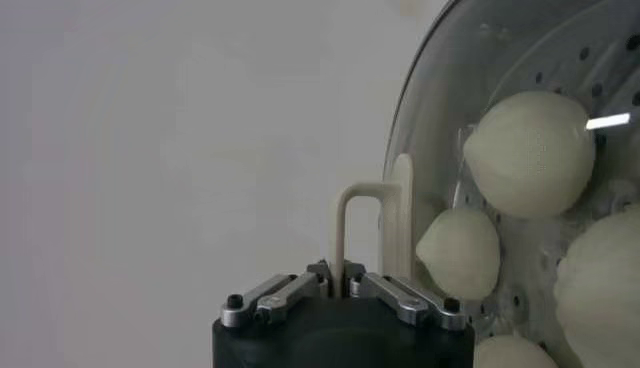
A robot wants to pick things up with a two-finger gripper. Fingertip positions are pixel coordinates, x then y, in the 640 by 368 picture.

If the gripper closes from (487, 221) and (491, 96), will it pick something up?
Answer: No

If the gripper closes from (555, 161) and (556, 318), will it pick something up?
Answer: No

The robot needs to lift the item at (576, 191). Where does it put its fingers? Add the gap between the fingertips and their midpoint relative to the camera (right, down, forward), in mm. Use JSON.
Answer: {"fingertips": [[529, 229], [530, 81]], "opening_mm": 90, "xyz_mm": [126, -18, 198]}

